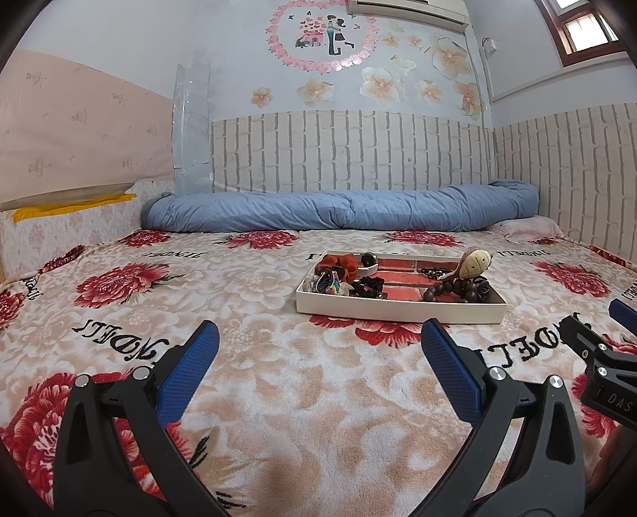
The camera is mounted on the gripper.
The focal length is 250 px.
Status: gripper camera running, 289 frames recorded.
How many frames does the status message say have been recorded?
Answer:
The status message says 289 frames have been recorded.
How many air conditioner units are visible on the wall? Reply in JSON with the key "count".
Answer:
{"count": 1}
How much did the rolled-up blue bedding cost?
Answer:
Can't tell from the photo
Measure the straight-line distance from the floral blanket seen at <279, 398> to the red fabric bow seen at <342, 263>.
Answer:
About 29.4 cm
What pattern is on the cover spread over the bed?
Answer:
Red and beige flowers with black lettering
